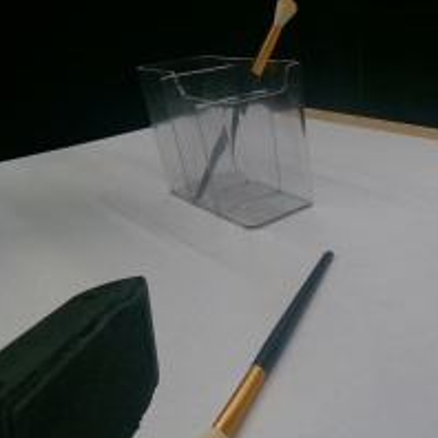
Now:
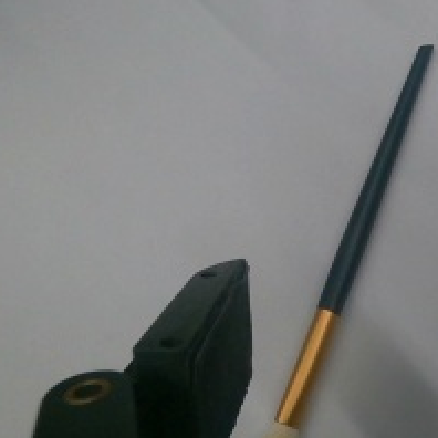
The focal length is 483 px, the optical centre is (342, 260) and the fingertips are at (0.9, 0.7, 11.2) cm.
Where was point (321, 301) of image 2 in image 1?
[254, 362]
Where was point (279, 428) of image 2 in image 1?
[216, 431]
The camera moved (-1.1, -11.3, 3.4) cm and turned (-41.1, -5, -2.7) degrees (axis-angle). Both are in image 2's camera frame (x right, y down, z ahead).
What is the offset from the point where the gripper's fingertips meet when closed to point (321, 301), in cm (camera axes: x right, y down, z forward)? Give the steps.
Match in image 1: (254, 362)
Lens distortion: small
Corrected for the turn = (254, 362) rotated by (41.1, 5, 2.7) degrees = (295, -13)
Shift in y = -13 - 301 = -314 px
Pixels from centre = -13 - 260 = -273 px
Depth = (focal length · move down - pixels from centre · move ahead) / shift = (483 · (-11.3) - (-273) · 3.4) / (-314) = (-5457.9 - (-928.2)) / (-314) = -4529.7 / (-314) = 14.4 cm
Right of the camera = (x - centre x) · depth / focal length = (321 - 342) · 14.4 / 483 = -0.6 cm
Down from the camera = (y - centre y) · depth / focal length = (301 - 260) · 14.4 / 483 = 1.2 cm
Offset = (right, down, depth) - fingertips = (-0.6, 1.2, 14.4) - (0.9, 0.7, 11.2) = (-1.5, 0.5, 3.2) cm
Would the fingertips close on that exact spot? no
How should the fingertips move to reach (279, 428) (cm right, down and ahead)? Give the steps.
Match in image 1: (216, 431)
Lens distortion: small
Corrected for the turn = (216, 431) rotated by (41.1, 5, 2.7) degrees = (261, 63)
Shift in y = 63 - 428 = -365 px
Pixels from centre = 63 - 260 = -197 px
Depth = (focal length · move down - pixels from centre · move ahead) / shift = (483 · (-11.3) - (-197) · 3.4) / (-365) = (-5457.9 - (-669.8)) / (-365) = -4788.1 / (-365) = 13.1 cm
Right of the camera = (x - centre x) · depth / focal length = (279 - 342) · 13.1 / 483 = -1.7 cm
Down from the camera = (y - centre y) · depth / focal length = (428 - 260) · 13.1 / 483 = 4.6 cm
Offset = (right, down, depth) - fingertips = (-1.7, 4.6, 13.1) - (0.9, 0.7, 11.2) = (-2.6, 3.9, 1.9) cm
Would the fingertips close on that exact spot? no
